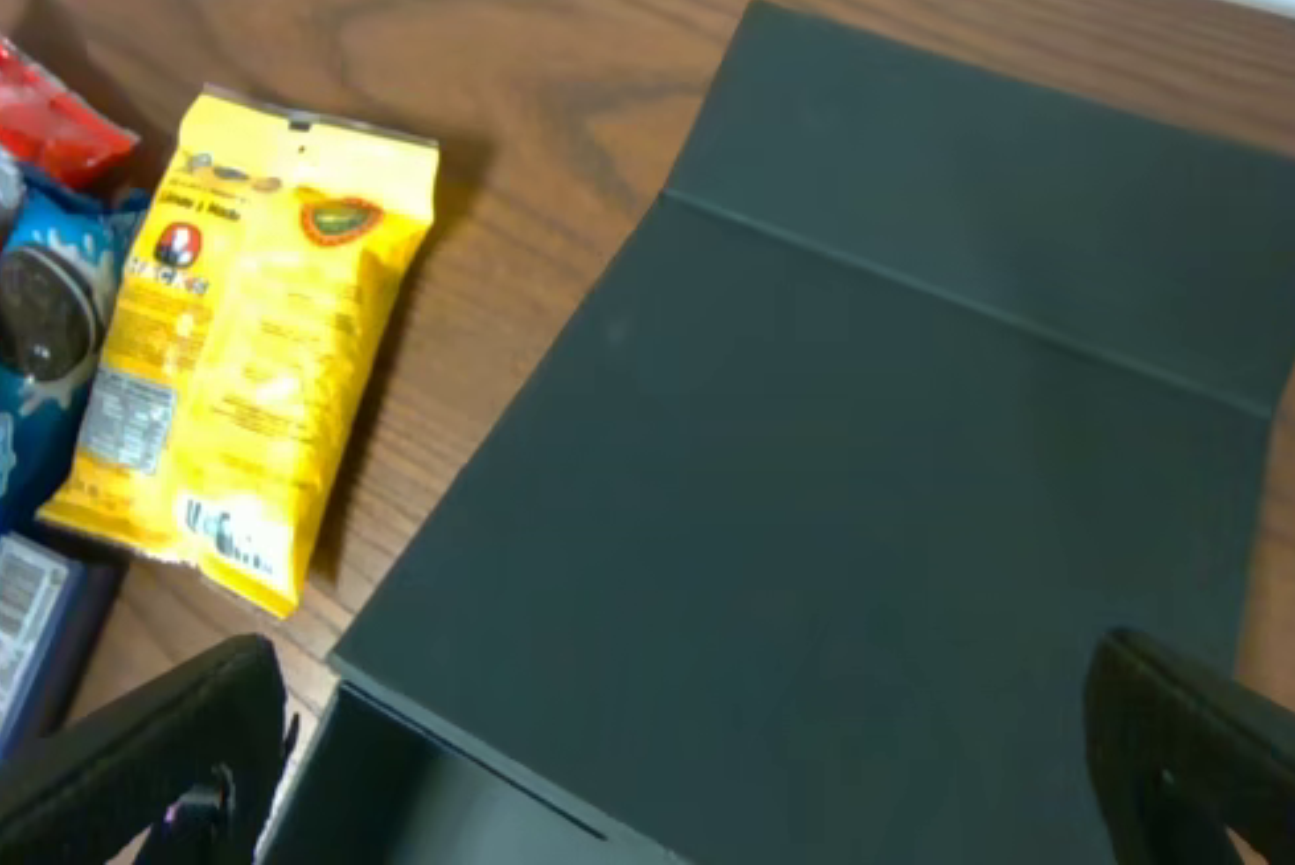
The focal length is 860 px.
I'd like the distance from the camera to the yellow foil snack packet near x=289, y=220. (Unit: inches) 12 in
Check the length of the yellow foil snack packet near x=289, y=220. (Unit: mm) 168 mm
